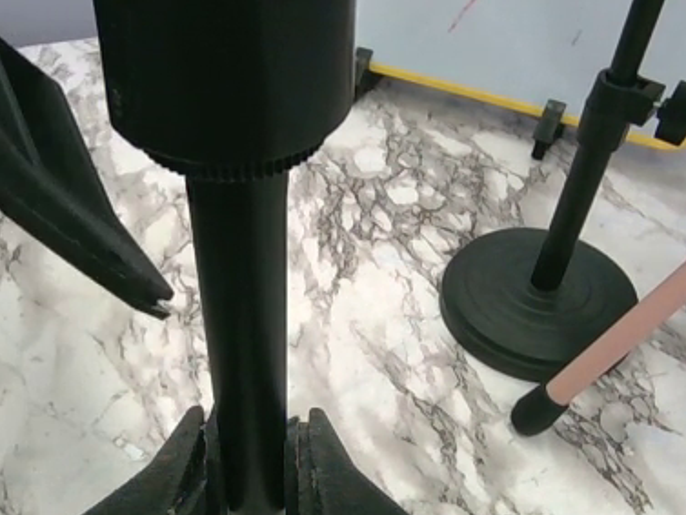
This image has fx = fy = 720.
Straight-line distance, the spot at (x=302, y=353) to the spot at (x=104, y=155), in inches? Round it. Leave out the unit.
9

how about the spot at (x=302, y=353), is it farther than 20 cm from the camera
Yes.

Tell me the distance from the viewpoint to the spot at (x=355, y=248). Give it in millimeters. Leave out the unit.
456

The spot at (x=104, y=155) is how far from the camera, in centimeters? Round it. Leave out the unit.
52

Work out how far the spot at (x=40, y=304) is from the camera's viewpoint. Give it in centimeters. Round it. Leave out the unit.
41

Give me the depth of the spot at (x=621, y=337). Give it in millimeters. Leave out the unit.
325

